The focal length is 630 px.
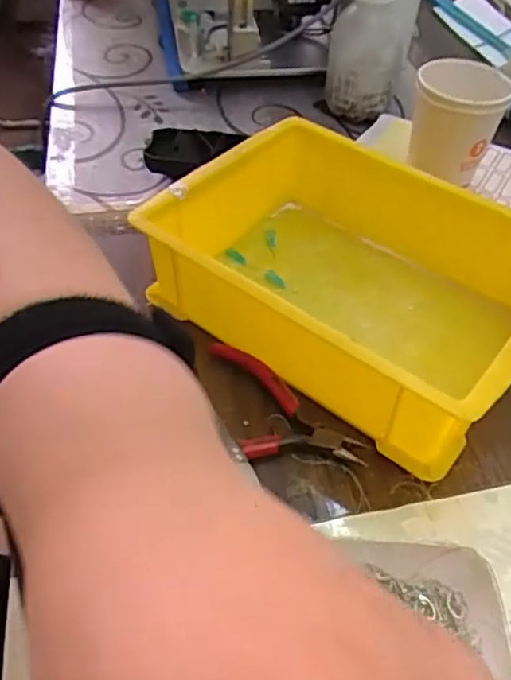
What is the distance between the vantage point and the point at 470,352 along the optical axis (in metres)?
0.414

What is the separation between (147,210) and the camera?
0.402 m

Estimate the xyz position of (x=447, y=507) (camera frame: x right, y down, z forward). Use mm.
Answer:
(106, 92, 349)

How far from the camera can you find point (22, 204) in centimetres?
27.4

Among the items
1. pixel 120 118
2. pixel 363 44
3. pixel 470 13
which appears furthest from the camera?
pixel 470 13

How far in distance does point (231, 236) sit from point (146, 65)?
0.341 metres

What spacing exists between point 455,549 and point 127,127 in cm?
48.8

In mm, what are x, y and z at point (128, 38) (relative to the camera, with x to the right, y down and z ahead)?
(-154, -366, 760)

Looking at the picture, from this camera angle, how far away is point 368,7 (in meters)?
0.567

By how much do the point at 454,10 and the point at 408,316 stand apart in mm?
610

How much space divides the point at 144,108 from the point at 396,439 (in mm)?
448

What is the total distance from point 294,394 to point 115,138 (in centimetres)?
34.0

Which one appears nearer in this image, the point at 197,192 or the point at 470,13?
the point at 197,192

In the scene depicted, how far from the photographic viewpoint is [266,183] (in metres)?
0.485

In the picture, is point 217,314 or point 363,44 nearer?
point 217,314

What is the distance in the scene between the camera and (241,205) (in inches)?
18.65

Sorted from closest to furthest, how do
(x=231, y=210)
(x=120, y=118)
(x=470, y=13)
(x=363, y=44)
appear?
(x=231, y=210) < (x=363, y=44) < (x=120, y=118) < (x=470, y=13)

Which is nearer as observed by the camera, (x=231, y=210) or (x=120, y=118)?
(x=231, y=210)

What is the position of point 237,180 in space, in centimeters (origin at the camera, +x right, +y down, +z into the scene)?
(-1.3, -11.6, 45.4)

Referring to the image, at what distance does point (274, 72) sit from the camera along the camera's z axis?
0.669m

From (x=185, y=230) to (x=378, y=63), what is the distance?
279 mm

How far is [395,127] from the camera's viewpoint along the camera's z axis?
606mm

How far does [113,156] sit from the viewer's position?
0.573 metres
